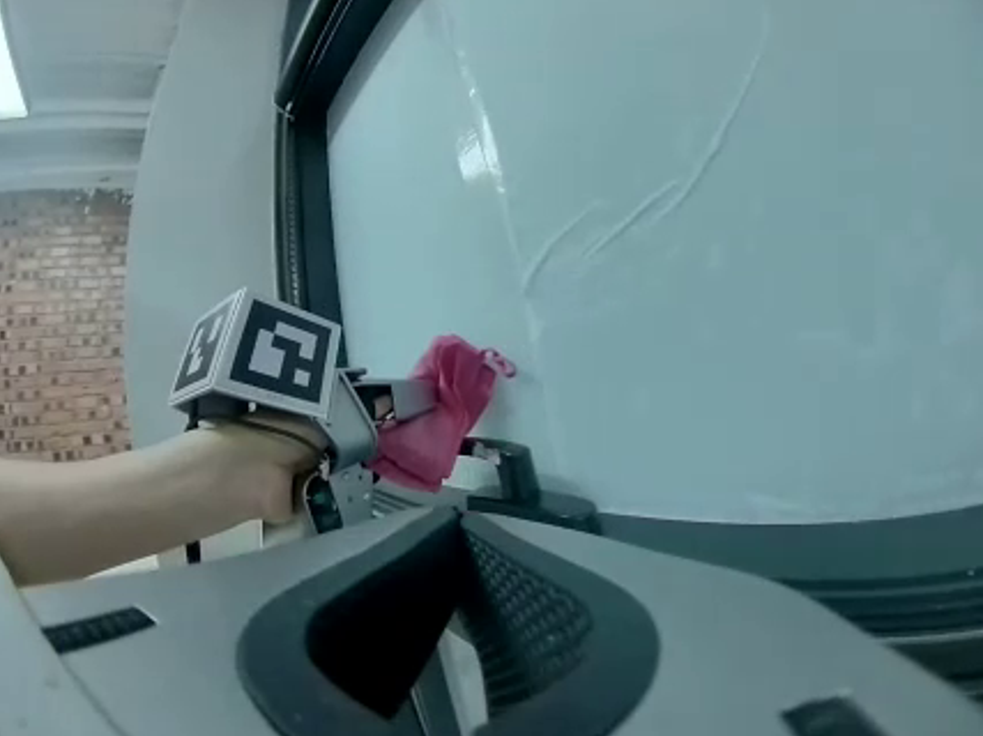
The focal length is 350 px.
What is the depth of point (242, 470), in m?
0.17
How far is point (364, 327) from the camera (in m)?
0.52
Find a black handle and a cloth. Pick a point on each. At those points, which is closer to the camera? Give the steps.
Black handle: at (526, 474), depth ≈ 25.0 cm
Cloth: at (443, 382), depth ≈ 30.0 cm
Depths: 25.0 < 30.0
Answer: black handle
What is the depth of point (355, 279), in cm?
54.5
